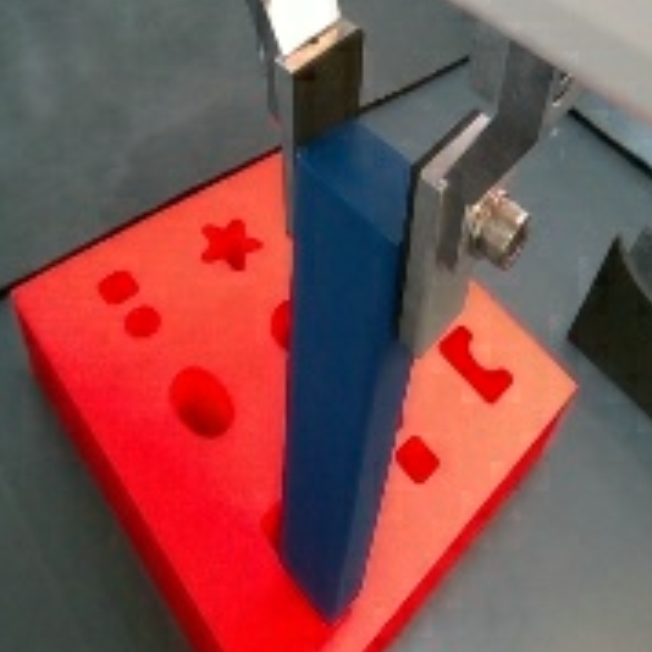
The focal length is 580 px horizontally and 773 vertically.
Estimate how far from the lens the surface at (452, 357) is.
A) 0.352 metres
B) 0.702 metres
C) 0.993 metres
D) 0.497 metres
A) 0.352 metres
How far into the scene is the surface at (595, 250), counting from the camera?
A) 0.497 metres
B) 0.948 metres
A) 0.497 metres
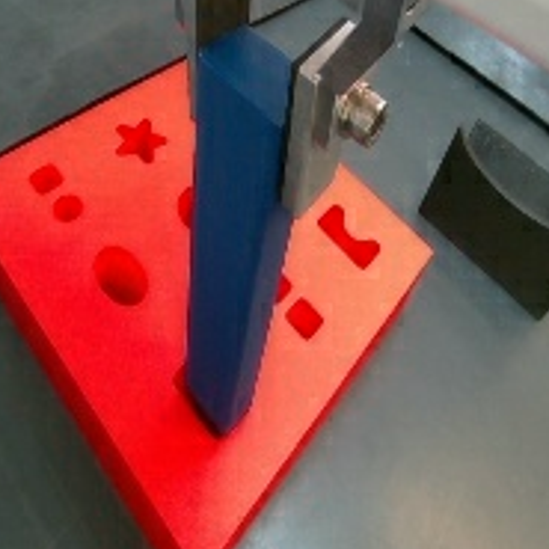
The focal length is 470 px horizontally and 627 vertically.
Estimate how far from the lens the surface at (497, 520) is.
A) 0.178 metres
B) 0.539 metres
C) 0.310 metres
D) 0.102 metres
C) 0.310 metres
How far into the scene is the surface at (473, 283), counting from the camera?
A) 0.576 metres
B) 0.292 metres
C) 0.410 metres
D) 0.808 metres
C) 0.410 metres
